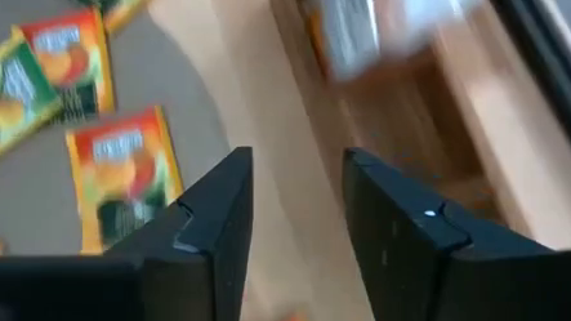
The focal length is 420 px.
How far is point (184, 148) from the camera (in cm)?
26.8
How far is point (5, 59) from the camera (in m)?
0.28
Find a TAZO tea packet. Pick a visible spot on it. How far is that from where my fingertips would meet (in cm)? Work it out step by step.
Where the fingertips would meet: pixel (307, 171), depth ≈ 10.9 cm
TAZO tea packet: pixel (123, 164), depth ≈ 26.4 cm
Ahead = object depth − fingertip depth = 26.4 − 10.9 = 15.5 cm
Right of the fingertips ≈ -10.1 cm
Down from the fingertips ≈ 2.2 cm
Distance = √(ahead² + right² + down²) = √(15.5² + (-10.1)² + 2.2²) = 18.6 cm
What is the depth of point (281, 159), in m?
0.27
